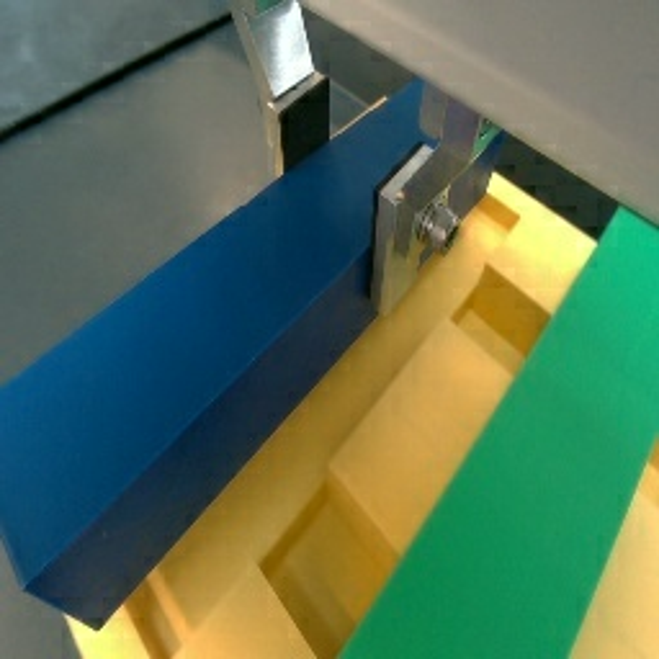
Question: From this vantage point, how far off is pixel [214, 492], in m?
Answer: 0.114 m

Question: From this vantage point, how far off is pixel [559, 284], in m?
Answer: 0.176 m

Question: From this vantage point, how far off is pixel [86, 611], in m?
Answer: 0.093 m

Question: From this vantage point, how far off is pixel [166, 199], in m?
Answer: 0.278 m

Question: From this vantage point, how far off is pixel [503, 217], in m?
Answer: 0.203 m

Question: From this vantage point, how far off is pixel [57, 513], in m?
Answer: 0.082 m

